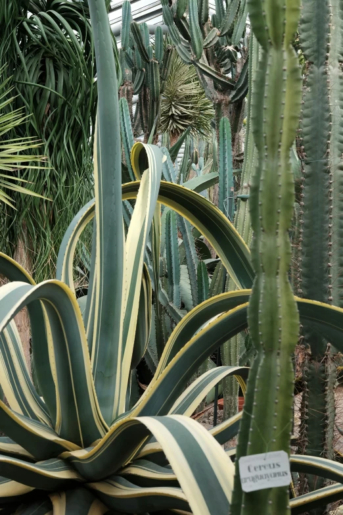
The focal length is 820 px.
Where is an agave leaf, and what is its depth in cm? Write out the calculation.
Position in the image: (204, 389)
Edges: (169, 412), (244, 367)
Size in the image = sqrt((244 - 169)^2 + (412 - 367)^2) = 87 px
Physical size: about 20.3 cm
Depth = focal length * physical size / size in the image = 820 * 20.3 / 87 = 191.3 cm
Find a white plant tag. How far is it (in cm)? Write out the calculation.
Position in the image: (264, 471)
Edges: (240, 475), (288, 465)
Size in the image = sqrt((288 - 240)^2 + (475 - 465)^2) = 49 px
Physical size: about 8.3 cm
Depth = focal length * physical size / size in the image = 820 * 8.3 / 49 = 138.9 cm
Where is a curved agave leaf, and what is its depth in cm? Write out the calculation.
Position in the image: (182, 206)
Edges: (74, 219), (240, 236)
Size in the image = sqrt((240 - 74)^2 + (236 - 219)^2) = 167 px
Physical size: about 42.8 cm
Depth = focal length * physical size / size in the image = 820 * 42.8 / 167 = 210.2 cm
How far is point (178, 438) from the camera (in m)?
1.522
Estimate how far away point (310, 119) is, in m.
2.135
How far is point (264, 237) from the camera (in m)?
1.424
